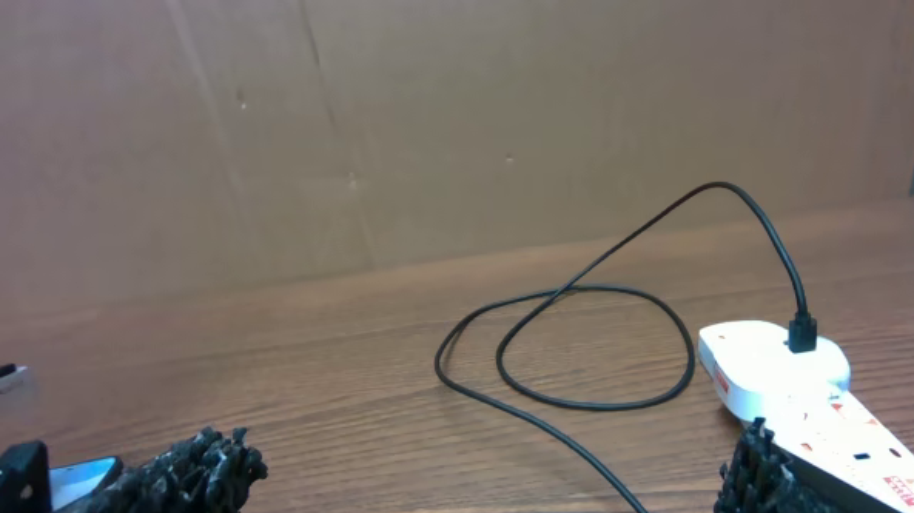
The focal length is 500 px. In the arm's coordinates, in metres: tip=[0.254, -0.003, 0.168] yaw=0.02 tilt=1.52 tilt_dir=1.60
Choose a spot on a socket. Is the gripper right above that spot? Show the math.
Socket: pixel (786, 378)
Where the gripper would land: below the image
Gap right in the image: about 0.150 m
Gap up in the image: about 0.158 m
Image right, in the arm's axes = (cos(yaw), sin(yaw)) = (cos(0.02), sin(0.02)) = (1.000, 0.020)
Image up, in the arm's axes = (-sin(yaw), cos(yaw)) = (-0.020, 1.000)
Move = gap right * image right + gap up * image up = 0.150 * (1.000, 0.020) + 0.158 * (-0.020, 1.000) = (0.147, 0.161) m
Target = tip + move = (0.254, -0.003) + (0.147, 0.161) = (0.401, 0.158) m
Length of the move = sqrt(0.147^2 + 0.161^2) = 0.218 m
Lined up (within 0.02 m)? 0.218 >= 0.02, so no
